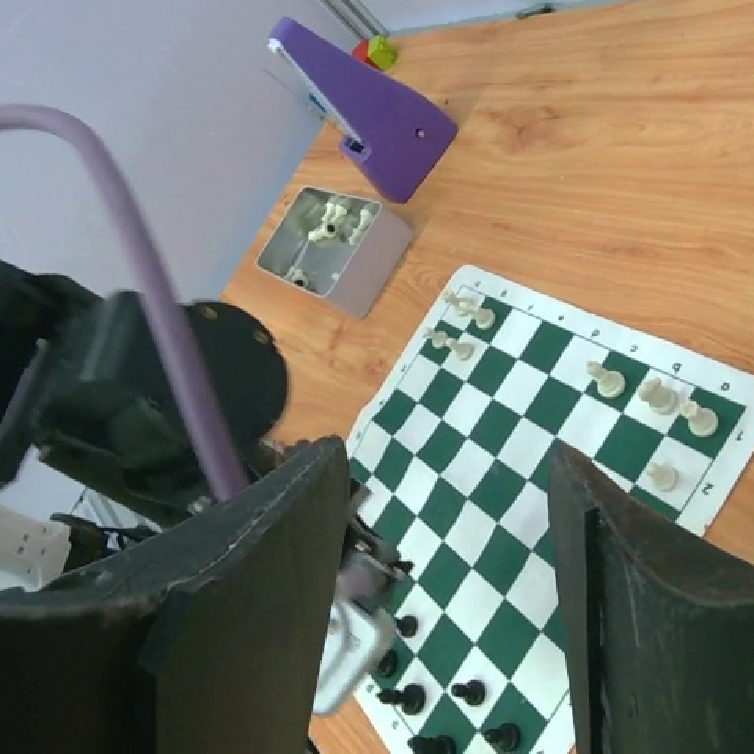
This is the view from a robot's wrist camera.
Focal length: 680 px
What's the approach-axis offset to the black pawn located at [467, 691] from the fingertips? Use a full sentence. In the pointing direction, the distance still to close between the jaws and the black pawn located at [467, 691] is 0.036 metres.
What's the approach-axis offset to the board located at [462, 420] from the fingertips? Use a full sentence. In the pointing direction, the distance still to close between the jaws and the board located at [462, 420] is 0.240 metres.
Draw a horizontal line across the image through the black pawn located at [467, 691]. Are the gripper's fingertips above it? Yes.
